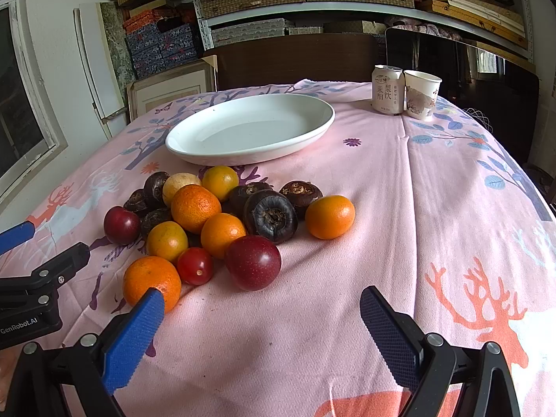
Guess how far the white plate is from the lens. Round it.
0.38 m.
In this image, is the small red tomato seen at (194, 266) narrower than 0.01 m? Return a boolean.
False
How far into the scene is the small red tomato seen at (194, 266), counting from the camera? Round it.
0.17 m.
